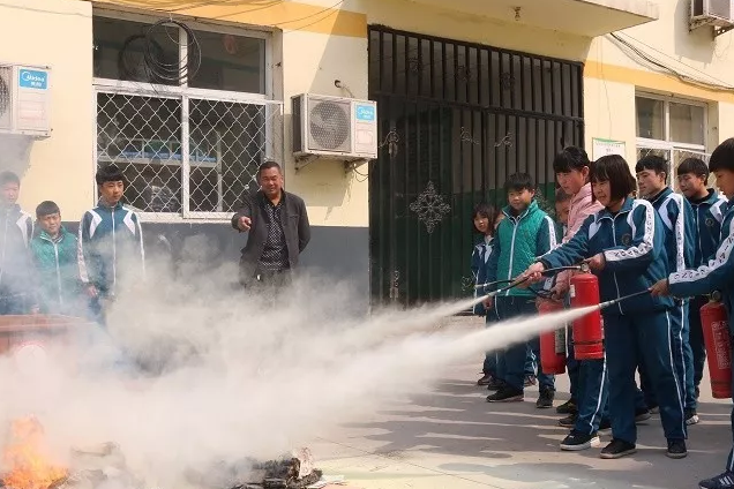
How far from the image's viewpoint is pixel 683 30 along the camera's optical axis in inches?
523

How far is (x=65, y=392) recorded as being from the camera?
18.5ft

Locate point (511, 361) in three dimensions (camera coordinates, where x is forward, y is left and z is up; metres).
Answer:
(7.92, -1.29, -1.04)

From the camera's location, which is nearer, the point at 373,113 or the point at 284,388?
the point at 284,388

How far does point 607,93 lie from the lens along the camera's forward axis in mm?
12393

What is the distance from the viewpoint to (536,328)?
625cm

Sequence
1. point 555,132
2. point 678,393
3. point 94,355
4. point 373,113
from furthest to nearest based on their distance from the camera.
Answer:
point 555,132 → point 373,113 → point 94,355 → point 678,393

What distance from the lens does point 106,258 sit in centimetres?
776

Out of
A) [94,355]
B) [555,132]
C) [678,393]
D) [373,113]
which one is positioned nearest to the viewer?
[678,393]

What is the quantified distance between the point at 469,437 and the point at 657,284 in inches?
77.2

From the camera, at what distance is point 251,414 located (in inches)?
217

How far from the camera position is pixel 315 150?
931cm

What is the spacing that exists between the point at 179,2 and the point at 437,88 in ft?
11.4

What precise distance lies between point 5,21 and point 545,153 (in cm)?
673

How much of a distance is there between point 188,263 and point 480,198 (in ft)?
13.8

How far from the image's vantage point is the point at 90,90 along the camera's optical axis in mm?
8435

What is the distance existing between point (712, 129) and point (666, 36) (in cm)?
179

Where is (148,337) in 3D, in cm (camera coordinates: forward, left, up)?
(736, 177, -76)

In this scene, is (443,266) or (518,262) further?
(443,266)

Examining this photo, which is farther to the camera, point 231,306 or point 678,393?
point 231,306

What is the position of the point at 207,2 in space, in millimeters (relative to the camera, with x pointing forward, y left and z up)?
(9126, 1581, 2397)

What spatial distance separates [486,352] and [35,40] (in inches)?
199

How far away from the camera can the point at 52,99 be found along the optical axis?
321 inches
